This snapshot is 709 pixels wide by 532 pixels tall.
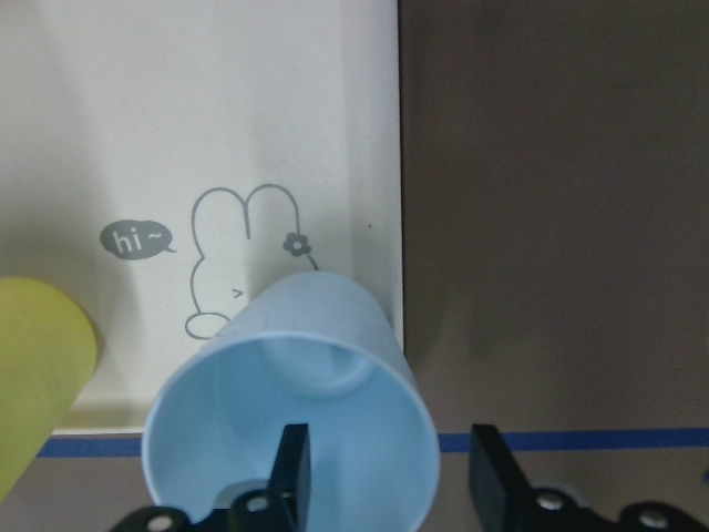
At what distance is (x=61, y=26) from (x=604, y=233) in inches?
8.35

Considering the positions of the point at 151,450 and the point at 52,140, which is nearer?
the point at 151,450

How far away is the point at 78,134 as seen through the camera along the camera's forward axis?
7.46 inches

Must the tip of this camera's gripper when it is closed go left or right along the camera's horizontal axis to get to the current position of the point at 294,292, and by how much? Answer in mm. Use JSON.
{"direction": "left", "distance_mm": 33}

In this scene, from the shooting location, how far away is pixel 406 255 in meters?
0.20

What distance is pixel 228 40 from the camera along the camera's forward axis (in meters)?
0.18

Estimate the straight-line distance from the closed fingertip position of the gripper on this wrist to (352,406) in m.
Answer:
0.04

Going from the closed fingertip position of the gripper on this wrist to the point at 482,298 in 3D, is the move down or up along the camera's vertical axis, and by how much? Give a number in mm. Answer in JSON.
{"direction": "up", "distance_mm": 45}

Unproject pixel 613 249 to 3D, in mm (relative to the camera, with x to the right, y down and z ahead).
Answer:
(100, -7, 201)

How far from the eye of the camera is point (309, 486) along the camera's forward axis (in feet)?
0.48

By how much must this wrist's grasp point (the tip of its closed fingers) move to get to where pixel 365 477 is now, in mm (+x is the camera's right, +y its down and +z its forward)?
(-10, 10, 5)

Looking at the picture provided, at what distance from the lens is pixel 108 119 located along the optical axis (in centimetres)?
18.8

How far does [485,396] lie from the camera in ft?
0.72

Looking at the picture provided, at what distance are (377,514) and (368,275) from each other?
87 millimetres

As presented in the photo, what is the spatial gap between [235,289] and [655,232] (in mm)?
166

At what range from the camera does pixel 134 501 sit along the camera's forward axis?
9.43 inches

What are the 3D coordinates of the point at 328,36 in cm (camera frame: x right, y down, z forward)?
(-1.0, -8.0, 17.8)

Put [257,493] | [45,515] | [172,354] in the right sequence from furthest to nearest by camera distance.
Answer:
[45,515] > [172,354] > [257,493]

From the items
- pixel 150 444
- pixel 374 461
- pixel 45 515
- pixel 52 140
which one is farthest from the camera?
pixel 45 515

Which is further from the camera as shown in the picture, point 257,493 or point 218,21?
point 218,21

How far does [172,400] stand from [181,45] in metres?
0.12

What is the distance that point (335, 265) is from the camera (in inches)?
7.98

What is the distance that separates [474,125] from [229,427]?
0.14 m

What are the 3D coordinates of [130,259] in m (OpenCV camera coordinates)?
(-0.090, -0.003, 0.203)

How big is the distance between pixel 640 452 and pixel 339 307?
0.545ft

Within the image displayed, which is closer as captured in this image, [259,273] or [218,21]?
[218,21]

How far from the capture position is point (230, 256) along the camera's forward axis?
0.664 ft
